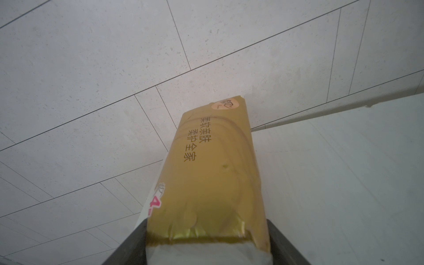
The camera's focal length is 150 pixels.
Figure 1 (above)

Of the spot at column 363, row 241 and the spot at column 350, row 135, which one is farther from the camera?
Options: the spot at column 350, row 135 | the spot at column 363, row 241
the spot at column 350, row 135
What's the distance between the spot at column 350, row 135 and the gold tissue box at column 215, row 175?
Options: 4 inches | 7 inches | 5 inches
7 inches
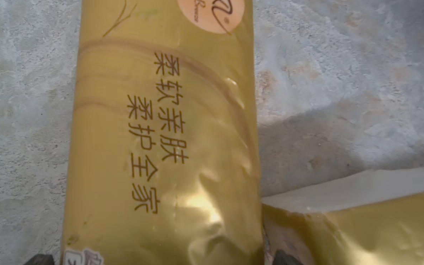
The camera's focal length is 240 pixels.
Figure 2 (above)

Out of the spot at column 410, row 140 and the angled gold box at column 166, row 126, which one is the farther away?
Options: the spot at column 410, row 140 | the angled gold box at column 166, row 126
the spot at column 410, row 140
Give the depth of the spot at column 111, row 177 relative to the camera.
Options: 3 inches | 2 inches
3 inches
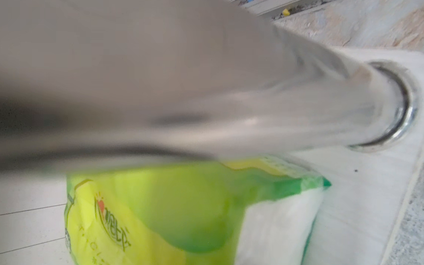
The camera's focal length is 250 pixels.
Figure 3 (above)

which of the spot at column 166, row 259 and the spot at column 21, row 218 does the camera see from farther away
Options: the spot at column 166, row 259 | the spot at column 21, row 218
the spot at column 21, row 218
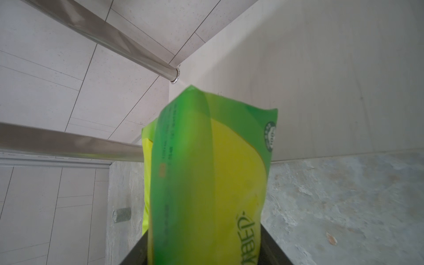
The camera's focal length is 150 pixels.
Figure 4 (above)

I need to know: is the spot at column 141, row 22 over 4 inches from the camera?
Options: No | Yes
Yes
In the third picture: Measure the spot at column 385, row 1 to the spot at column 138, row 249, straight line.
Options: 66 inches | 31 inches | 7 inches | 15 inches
7 inches
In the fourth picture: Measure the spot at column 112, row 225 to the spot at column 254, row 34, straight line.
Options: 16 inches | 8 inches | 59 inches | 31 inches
31 inches
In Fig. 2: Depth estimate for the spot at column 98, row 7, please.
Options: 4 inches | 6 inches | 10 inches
4 inches
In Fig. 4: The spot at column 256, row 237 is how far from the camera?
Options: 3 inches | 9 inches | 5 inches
3 inches
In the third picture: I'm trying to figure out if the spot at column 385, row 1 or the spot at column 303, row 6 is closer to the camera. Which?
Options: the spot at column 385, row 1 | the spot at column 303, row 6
the spot at column 385, row 1
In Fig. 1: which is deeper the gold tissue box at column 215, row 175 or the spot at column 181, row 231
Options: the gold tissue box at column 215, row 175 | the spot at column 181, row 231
the gold tissue box at column 215, row 175
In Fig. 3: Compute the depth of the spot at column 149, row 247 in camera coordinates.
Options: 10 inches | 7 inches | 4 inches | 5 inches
4 inches
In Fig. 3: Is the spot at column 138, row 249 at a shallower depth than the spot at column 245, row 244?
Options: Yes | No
No
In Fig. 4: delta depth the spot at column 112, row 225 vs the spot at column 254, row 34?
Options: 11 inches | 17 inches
17 inches
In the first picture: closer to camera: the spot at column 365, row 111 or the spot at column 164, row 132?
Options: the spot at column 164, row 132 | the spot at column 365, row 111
the spot at column 365, row 111
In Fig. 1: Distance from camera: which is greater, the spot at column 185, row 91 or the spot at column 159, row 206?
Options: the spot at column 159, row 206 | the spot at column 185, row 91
the spot at column 185, row 91
